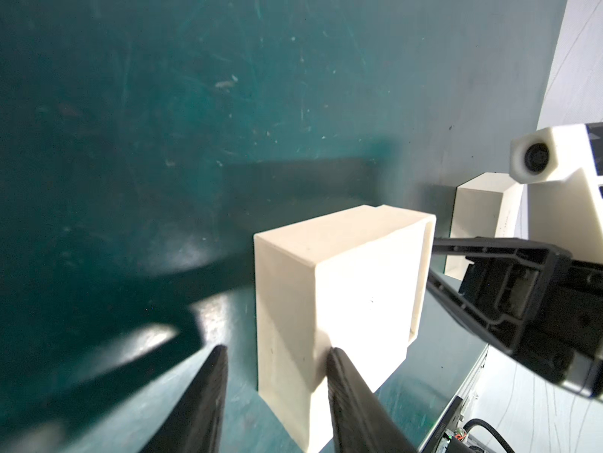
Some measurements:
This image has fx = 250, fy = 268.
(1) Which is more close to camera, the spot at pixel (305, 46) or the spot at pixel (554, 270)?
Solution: spot at pixel (305, 46)
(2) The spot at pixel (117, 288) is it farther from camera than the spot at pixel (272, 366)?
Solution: nope
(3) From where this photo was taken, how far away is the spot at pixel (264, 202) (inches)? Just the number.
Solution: 4.0
